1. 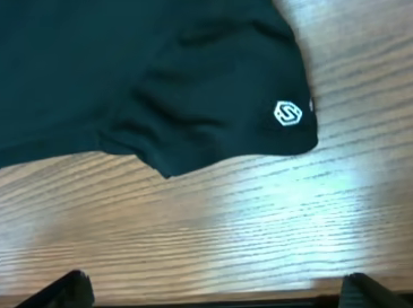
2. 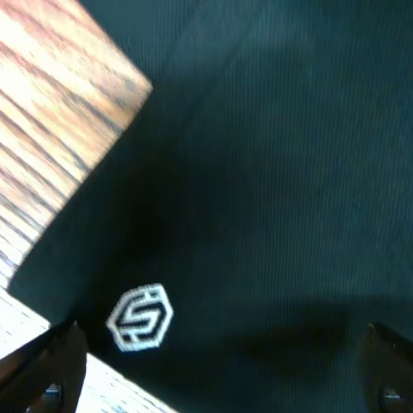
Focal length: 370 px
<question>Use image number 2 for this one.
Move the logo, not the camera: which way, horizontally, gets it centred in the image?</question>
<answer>right</answer>
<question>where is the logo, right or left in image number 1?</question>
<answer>right</answer>
